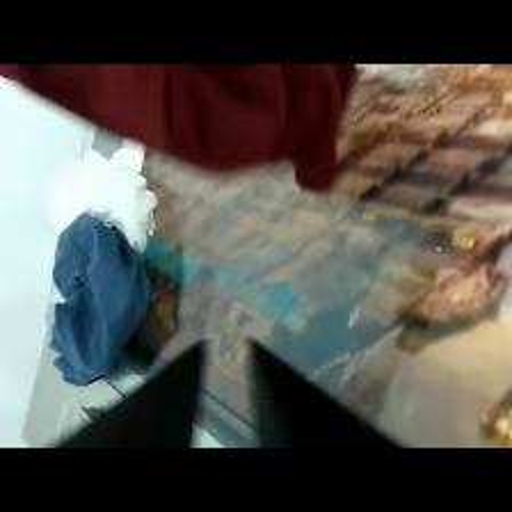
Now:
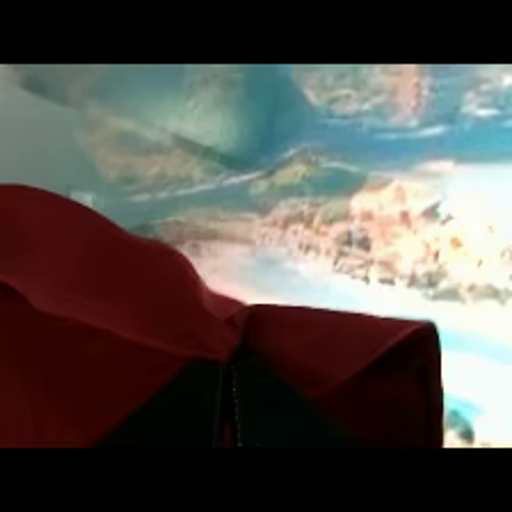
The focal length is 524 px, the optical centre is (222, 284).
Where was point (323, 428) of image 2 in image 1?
on the gripper
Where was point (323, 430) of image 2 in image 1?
on the gripper
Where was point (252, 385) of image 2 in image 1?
on the gripper
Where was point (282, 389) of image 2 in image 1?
on the gripper
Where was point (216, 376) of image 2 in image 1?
on the gripper
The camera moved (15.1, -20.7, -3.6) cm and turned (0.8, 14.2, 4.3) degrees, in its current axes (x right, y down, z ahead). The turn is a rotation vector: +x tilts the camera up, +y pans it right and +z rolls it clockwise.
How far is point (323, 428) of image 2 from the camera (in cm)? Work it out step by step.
Same point in image 1: it moves with the camera, so can't triangulate
Depth: about 13.0 cm
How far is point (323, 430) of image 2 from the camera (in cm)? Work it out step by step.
Same point in image 1: it moves with the camera, so can't triangulate
Depth: about 12.9 cm
